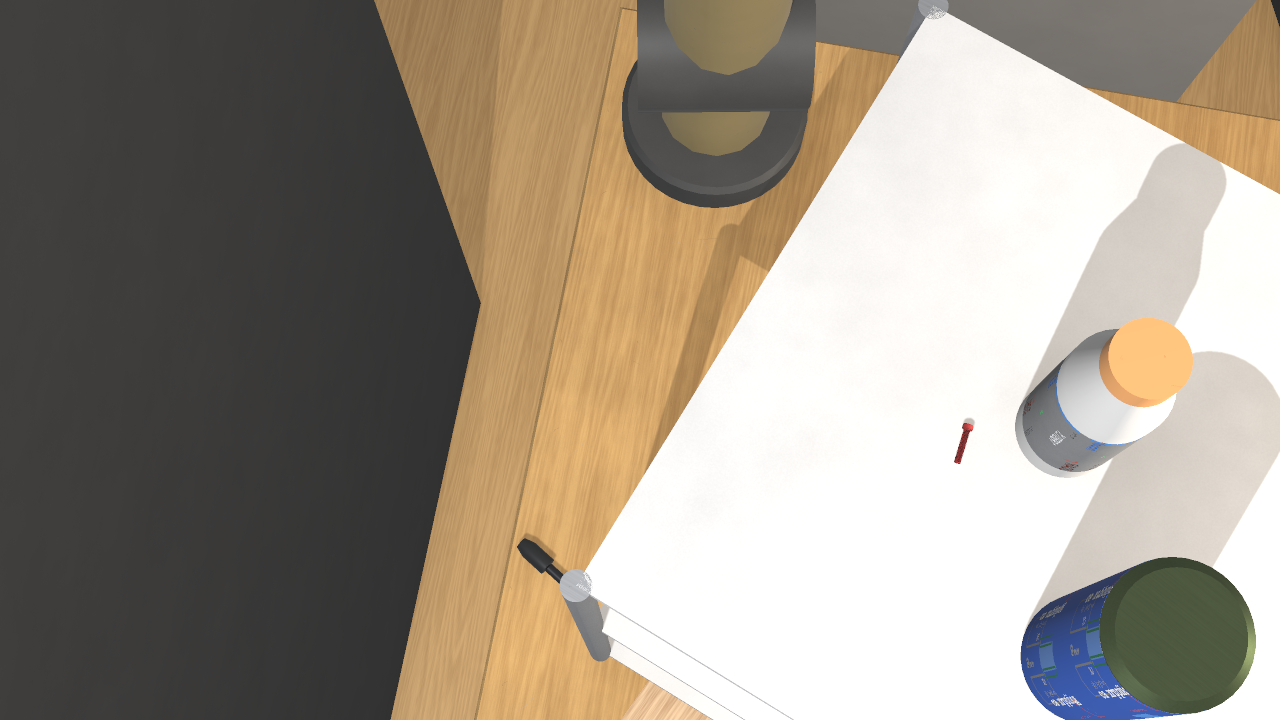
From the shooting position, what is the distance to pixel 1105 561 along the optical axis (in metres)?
0.71

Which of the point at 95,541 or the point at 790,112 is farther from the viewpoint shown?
the point at 790,112

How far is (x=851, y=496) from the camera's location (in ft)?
2.36

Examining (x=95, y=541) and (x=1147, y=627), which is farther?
(x=95, y=541)

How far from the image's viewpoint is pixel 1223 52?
7.220 feet

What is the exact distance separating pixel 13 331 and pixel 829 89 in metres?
0.62

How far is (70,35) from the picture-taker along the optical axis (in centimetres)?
74.9

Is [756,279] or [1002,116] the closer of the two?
[1002,116]

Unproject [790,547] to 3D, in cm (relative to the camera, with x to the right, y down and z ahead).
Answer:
(6.4, 7.9, 71.4)

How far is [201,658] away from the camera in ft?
3.75

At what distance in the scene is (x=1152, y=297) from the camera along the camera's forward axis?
0.74 meters

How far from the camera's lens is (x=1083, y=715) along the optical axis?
0.66 m

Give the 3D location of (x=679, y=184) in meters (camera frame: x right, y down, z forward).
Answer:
(0.026, -0.117, 1.131)

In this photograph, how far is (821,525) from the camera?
0.72m

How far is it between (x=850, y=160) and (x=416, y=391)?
1.08 metres

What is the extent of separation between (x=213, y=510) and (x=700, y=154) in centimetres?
39.9

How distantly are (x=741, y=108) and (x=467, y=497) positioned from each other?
1.12m
